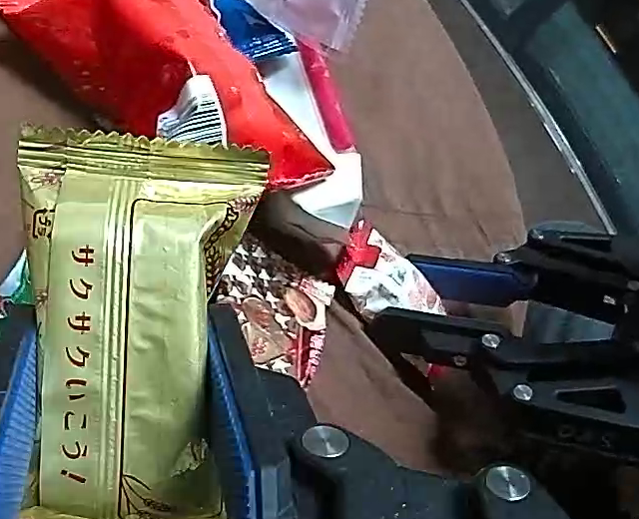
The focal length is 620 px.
Distance between the surface at (627, 227) and the surface at (232, 128) please
In millimetres, please.
Answer:
2835
Say which is nearer to the lens: the surface at (90, 99) or the surface at (627, 227).
Answer:
surface at (90, 99)
I'd like the distance from the camera to the surface at (363, 504). In millimetres, please.
Answer:
74
Between the surface at (90, 99) and the surface at (363, 504), how far is it in millimetres?
Answer:
193
From the camera's point of view, which is nearer: the surface at (212, 483) or the surface at (582, 116)?
Answer:
surface at (212, 483)
